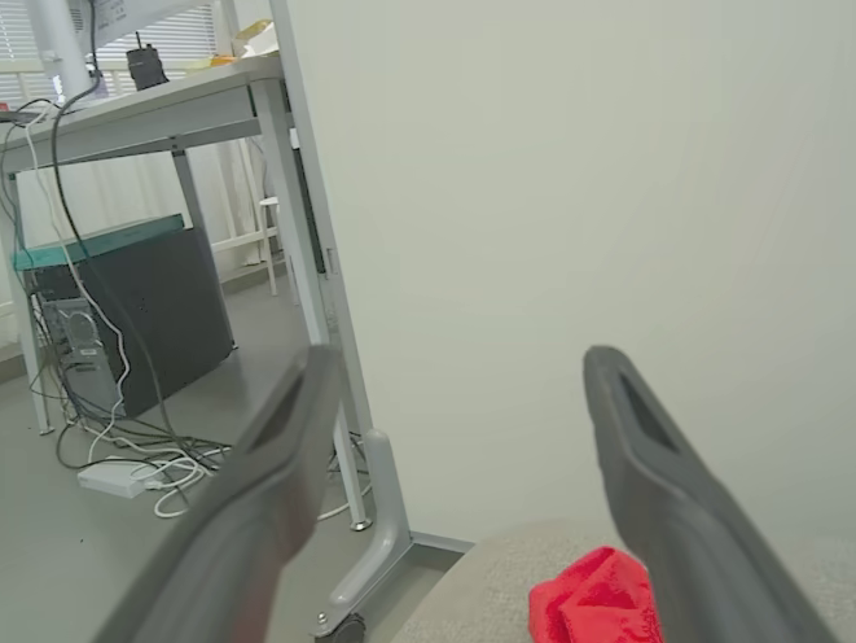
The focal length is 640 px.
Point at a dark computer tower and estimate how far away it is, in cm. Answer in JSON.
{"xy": [152, 276], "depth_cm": 180.9}
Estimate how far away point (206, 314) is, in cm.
204.2
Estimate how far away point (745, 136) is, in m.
0.573
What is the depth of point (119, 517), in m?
1.286
